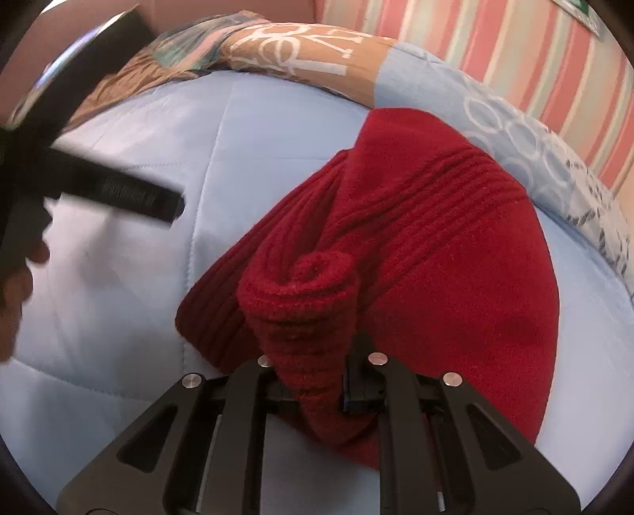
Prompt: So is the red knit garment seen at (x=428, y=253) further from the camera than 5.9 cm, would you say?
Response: yes

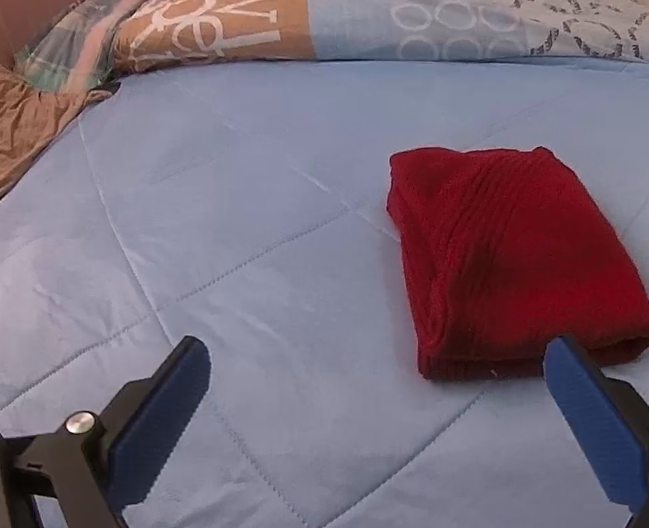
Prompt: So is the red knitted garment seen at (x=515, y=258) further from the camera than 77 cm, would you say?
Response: no

